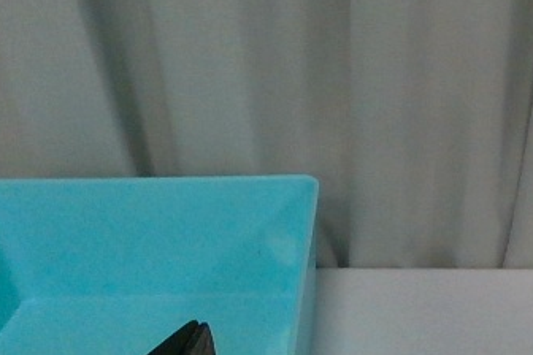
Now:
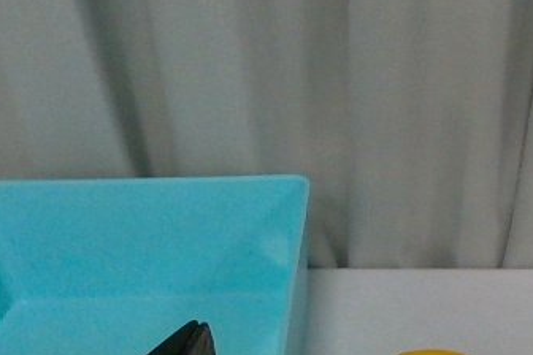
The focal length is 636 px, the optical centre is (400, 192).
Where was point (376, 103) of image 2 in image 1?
[378, 105]
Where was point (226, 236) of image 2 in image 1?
[229, 236]
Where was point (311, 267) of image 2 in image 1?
[317, 267]
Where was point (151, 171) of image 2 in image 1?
[153, 170]
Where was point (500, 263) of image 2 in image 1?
[501, 263]
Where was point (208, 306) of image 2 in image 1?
[214, 306]
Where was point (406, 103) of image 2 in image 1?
[408, 105]
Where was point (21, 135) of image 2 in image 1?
[26, 136]
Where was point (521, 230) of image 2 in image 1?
[522, 230]
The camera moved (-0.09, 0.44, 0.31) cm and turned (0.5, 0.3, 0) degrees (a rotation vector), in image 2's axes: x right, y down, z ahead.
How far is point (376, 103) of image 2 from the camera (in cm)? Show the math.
Match in image 1: (378, 105)
Lens distortion: small
Without the rotation = (378, 105) rotated by (-0.5, -0.3, 0) degrees = (375, 111)
Disparity in y = 111 - 103 = 8 px, too small to triangulate
Estimated depth ≈ 43.6 cm
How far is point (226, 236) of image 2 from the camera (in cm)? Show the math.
Match in image 1: (229, 236)
Lens distortion: small
Without the rotation = (229, 236) rotated by (-0.5, -0.3, 0) degrees = (225, 242)
Disparity in y = 242 - 236 = 6 px, too small to triangulate
Estimated depth ≈ 45.8 cm
